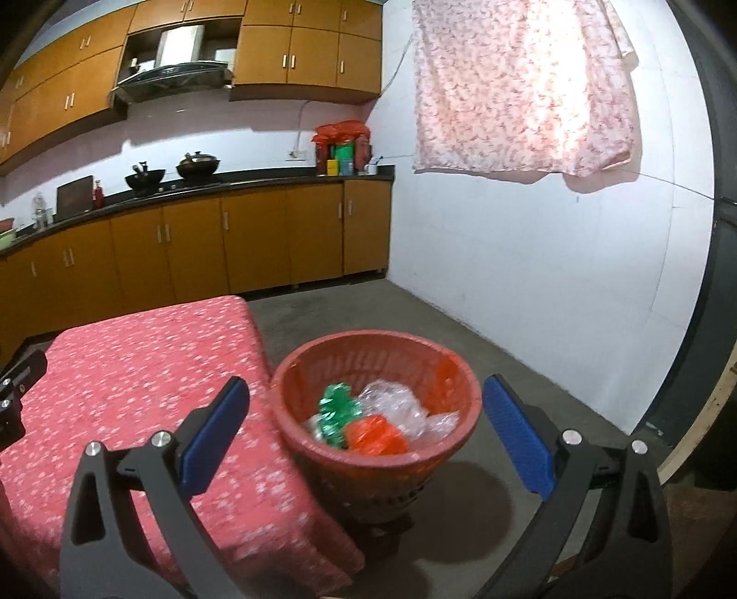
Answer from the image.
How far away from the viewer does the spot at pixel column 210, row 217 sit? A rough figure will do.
145 cm
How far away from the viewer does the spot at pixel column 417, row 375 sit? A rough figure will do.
48 cm
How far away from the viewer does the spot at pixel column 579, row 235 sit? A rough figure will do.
84 cm
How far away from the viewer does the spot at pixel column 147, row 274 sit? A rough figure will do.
136 cm
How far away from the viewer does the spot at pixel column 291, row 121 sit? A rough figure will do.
190 cm
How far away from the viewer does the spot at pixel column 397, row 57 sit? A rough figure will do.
149 cm
